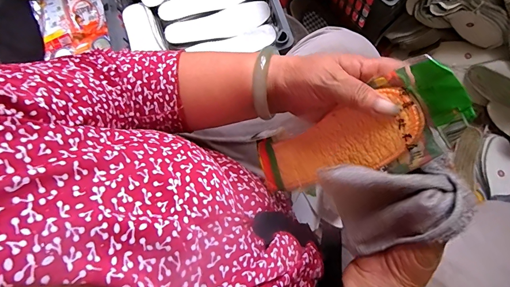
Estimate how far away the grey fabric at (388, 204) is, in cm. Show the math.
Edges: (338, 218), (473, 193)
Actual size ≈ 11.8 cm
Size in the image = √((473 - 338)² + (218 - 193)²) = 137 px
Focal length ≈ 330 px
Distance = focal length · actual size / size in the image = 330 · 11.8 / 137 = 28.4 cm
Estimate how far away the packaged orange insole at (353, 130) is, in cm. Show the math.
Edges: (271, 191), (463, 87)
Actual size ≈ 19.7 cm
Size in the image = √((463 - 271)² + (191 - 87)²) = 218 px
Distance = focal length · actual size / size in the image = 330 · 19.7 / 218 = 29.8 cm
